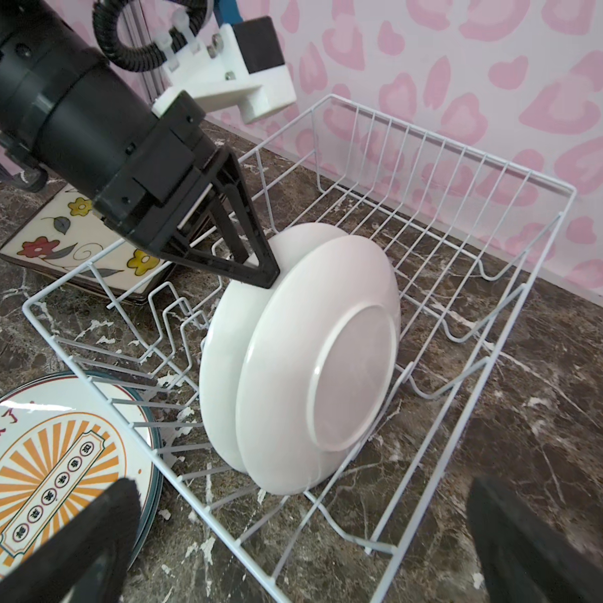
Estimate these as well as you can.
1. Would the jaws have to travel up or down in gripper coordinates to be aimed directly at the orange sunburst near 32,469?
Down.
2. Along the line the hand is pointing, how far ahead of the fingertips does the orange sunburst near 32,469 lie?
0.148 m.
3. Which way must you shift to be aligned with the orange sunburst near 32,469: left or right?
Left.
